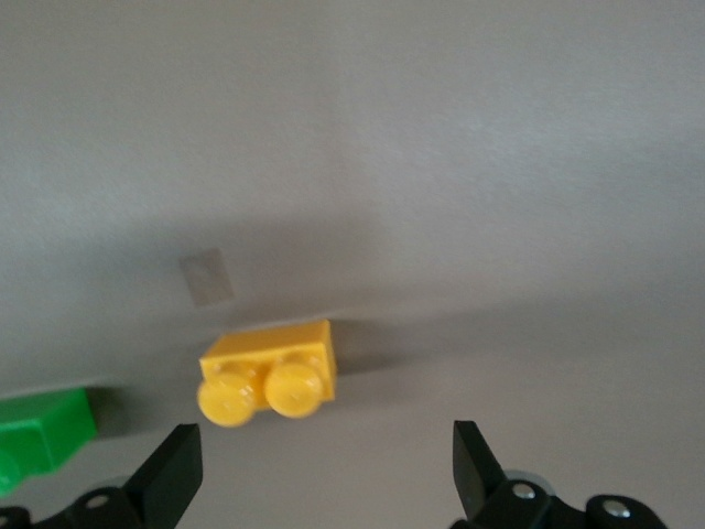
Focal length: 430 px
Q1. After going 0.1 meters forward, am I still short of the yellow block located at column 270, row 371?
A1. No

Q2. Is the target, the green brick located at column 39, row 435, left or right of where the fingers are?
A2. left

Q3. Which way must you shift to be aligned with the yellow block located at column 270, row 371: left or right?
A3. left

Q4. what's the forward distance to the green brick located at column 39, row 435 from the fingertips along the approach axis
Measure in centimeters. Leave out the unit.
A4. 5

